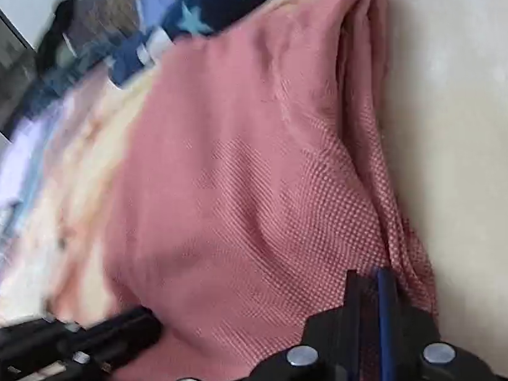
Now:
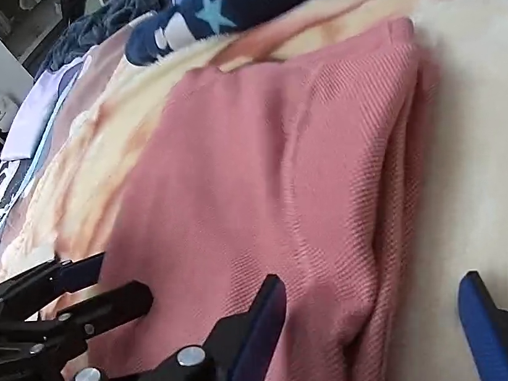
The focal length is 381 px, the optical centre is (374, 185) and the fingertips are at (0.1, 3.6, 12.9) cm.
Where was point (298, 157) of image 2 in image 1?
[283, 67]
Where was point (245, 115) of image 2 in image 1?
[235, 57]
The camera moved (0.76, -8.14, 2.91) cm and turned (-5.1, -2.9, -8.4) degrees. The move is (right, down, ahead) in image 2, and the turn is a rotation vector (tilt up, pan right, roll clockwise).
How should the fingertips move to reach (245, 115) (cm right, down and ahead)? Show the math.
Same point in image 1: (235, 57)
Lens distortion: too large to triangulate
Depth by eye ≈ 20.4 cm
Right of the camera ≈ -7.3 cm
Down from the camera ≈ -3.9 cm
Offset = (right, down, depth) - fingertips = (-7.3, -3.9, 20.4) - (0.1, 3.6, 12.9) = (-7.4, -7.5, 7.5) cm
Would closing now pinch that exact spot? no
